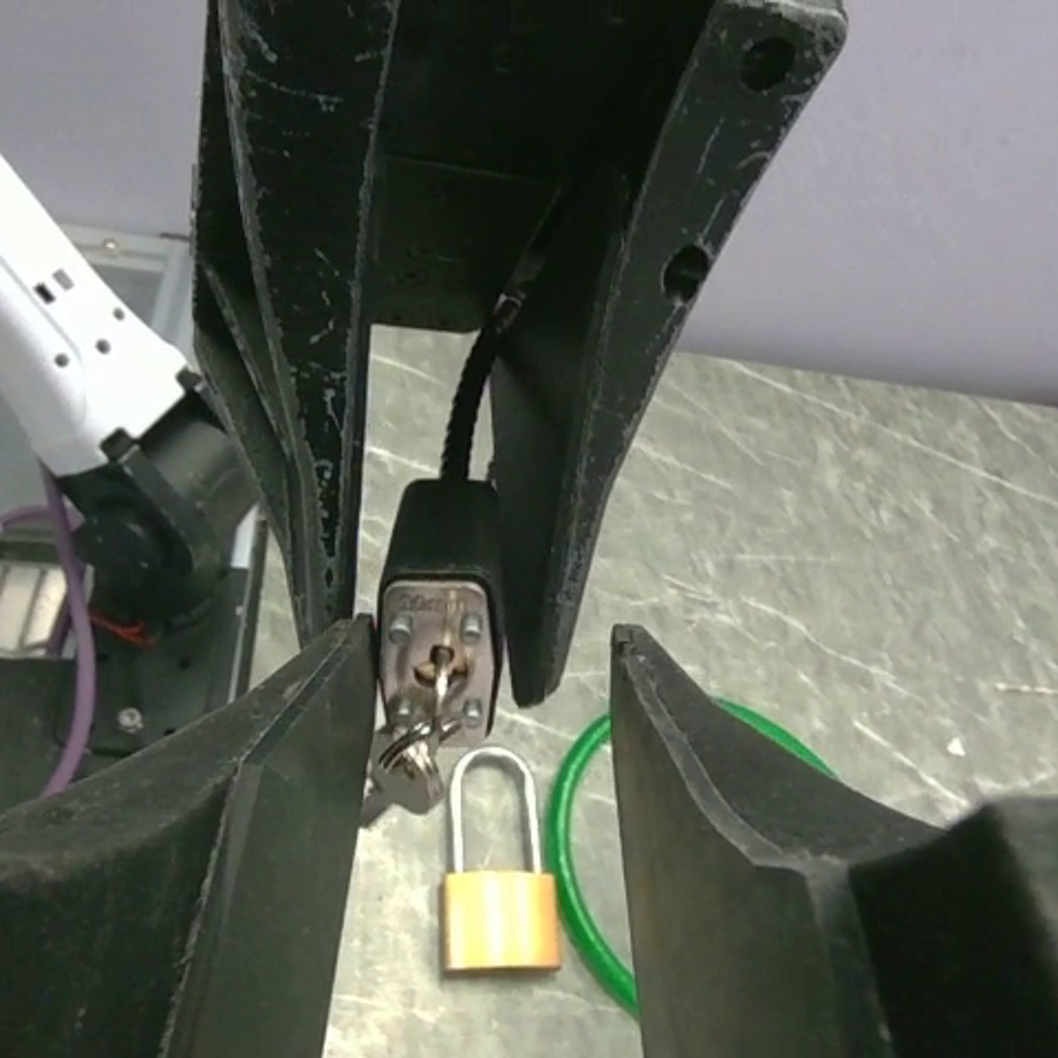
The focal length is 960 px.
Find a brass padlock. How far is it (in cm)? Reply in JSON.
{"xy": [499, 902], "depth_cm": 46.3}
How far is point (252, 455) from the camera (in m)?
0.177
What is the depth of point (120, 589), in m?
0.470
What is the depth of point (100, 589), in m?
0.482
